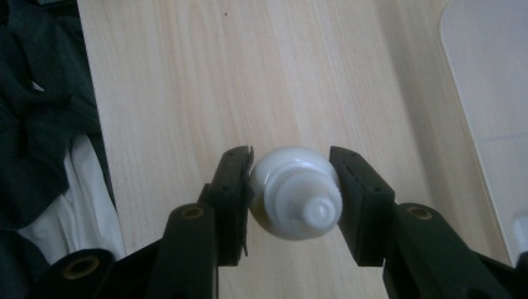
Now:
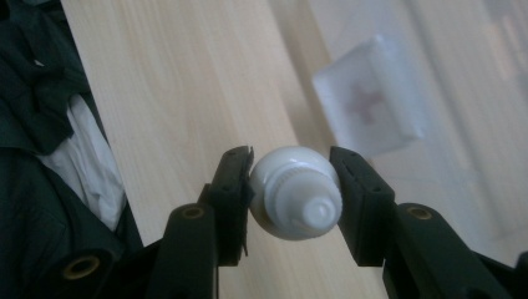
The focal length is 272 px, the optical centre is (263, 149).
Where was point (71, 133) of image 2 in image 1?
[66, 188]
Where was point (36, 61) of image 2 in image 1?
[34, 84]
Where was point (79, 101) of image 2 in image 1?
[84, 145]
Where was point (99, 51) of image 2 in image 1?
[126, 98]
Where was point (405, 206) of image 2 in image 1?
on the gripper
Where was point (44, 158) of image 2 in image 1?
[21, 230]
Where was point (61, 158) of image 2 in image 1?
[46, 227]
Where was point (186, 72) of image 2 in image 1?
[257, 147]
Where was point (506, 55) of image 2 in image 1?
out of view
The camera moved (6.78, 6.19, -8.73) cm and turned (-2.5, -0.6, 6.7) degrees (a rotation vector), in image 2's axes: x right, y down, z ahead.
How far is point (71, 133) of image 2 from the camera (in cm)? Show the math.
Same point in image 1: (66, 188)
Lens distortion: small
Corrected for the turn = (66, 188) rotated by (2.5, 0.6, -6.7) degrees = (77, 198)
Disparity in y = 198 - 133 = 65 px
Pixels from centre = 198 - 149 = 49 px
Depth = (focal length * move down - pixels from centre * move ahead) / disparity = (272 * 6.19 - 49 * (-8.73)) / 65 = (1683.68 - (-427.77)) / 65 = 2111.45 / 65 = 32.5 cm
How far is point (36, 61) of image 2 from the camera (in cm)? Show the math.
Same point in image 1: (34, 84)
Lens distortion: small
Corrected for the turn = (34, 84) rotated by (2.5, 0.6, -6.7) degrees = (30, 99)
Disparity in y = 99 - 61 = 38 px
Pixels from centre = 99 - 149 = -50 px
Depth = (focal length * move down - pixels from centre * move ahead) / disparity = (272 * 6.19 - (-50) * (-8.73)) / 38 = (1683.68 - 436.5) / 38 = 1247.18 / 38 = 32.8 cm
